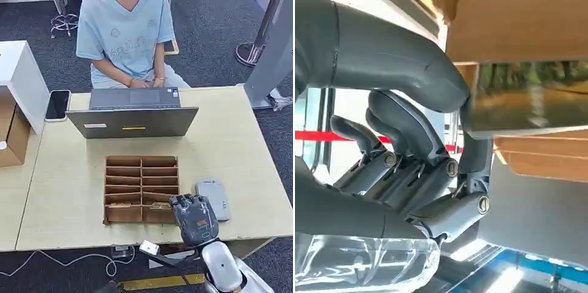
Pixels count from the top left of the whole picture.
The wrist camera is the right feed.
Prompt: Looking from the camera, how much further away is the point at (535, 227) than the point at (583, 95), in m? Roughly is fine.
Response: 0.21 meters

Prompt: From where this photo was taken, how far away is the point at (585, 47), in m? Roughly is fine.
Response: 0.10 meters

Prompt: What's the depth of the point at (513, 59) in this frame, in m? Roughly is fine.
Response: 0.12 meters

Prompt: Which object lies further away from the lens, the point at (488, 40) or the point at (567, 172)?
Response: the point at (567, 172)

